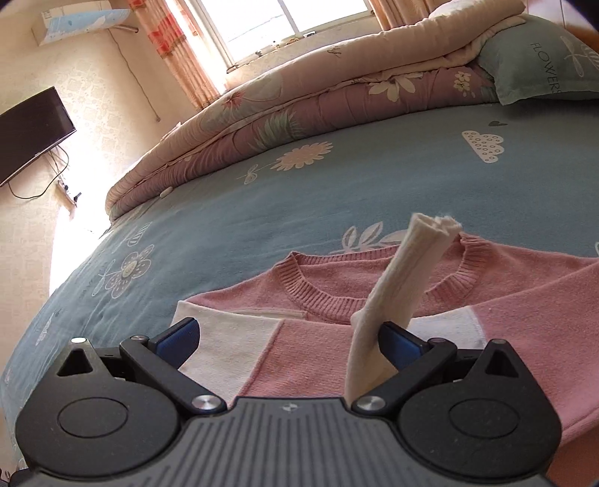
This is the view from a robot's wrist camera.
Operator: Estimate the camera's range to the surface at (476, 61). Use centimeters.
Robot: 44.1
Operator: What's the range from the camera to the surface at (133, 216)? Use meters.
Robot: 0.960
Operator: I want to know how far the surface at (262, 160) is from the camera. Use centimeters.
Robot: 71.5
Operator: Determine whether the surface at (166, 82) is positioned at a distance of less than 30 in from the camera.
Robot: no
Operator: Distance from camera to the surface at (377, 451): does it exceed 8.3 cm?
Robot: no
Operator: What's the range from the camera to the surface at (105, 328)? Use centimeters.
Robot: 41.3
